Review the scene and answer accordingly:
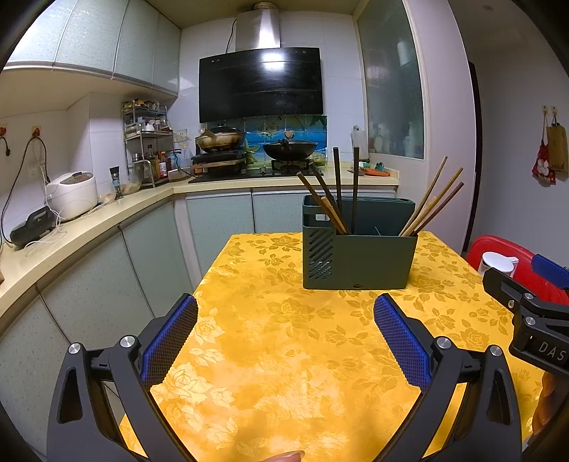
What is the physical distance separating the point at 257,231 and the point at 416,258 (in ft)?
2.671

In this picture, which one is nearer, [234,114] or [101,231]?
[101,231]

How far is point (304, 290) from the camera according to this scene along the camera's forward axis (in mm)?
407

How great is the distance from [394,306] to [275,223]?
1.032 meters

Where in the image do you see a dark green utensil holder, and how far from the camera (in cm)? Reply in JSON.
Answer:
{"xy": [357, 257], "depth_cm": 36.6}

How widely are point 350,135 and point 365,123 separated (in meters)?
0.151

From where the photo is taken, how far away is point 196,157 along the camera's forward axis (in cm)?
111.6

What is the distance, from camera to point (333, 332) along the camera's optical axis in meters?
0.302

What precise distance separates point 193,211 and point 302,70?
1.137m

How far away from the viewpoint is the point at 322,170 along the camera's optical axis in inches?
51.17

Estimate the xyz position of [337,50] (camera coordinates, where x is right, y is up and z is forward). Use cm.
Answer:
(40.2, 138.6, 116.4)

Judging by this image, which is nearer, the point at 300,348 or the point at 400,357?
the point at 400,357

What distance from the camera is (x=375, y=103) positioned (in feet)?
3.833

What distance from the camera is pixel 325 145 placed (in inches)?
58.04

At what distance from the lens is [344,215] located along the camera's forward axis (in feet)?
1.251

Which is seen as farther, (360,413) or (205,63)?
(205,63)

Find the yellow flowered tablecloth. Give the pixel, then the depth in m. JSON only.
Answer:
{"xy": [284, 355], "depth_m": 0.268}

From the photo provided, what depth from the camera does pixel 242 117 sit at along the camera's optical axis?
128.7cm

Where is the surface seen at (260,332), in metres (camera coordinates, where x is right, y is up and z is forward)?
(-0.036, -0.147, 0.312)
